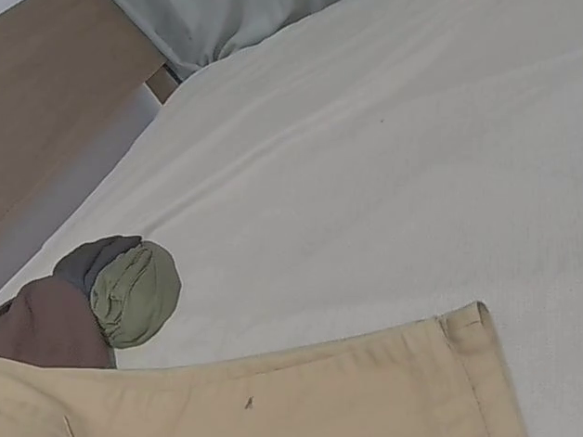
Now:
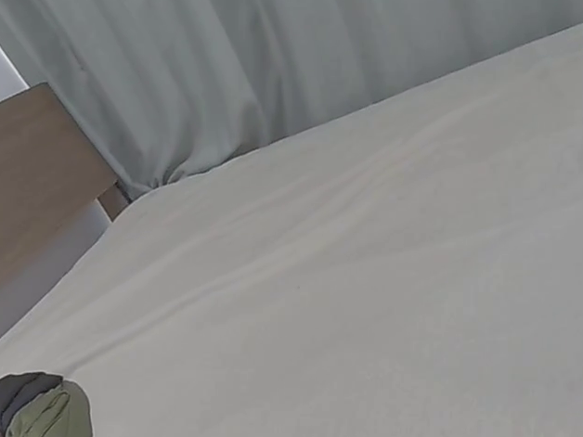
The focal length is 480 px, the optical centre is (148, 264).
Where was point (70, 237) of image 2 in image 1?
[122, 121]
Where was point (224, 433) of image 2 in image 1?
[327, 256]
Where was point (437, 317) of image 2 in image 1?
[536, 127]
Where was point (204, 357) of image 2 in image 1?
[291, 196]
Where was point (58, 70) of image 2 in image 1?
out of view
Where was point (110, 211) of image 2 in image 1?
[160, 93]
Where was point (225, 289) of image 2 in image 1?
[302, 136]
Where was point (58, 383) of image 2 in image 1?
[137, 243]
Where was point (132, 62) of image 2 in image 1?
out of view
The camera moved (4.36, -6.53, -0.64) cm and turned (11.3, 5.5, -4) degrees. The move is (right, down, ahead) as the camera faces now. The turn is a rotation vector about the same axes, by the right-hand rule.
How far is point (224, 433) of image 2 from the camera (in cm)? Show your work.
Match in image 1: (327, 256)
Lens distortion: too large to triangulate
Depth by eye: about 39.6 cm
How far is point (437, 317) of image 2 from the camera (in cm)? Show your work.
Match in image 1: (536, 127)
Lens distortion: too large to triangulate
Depth by eye: about 35.5 cm
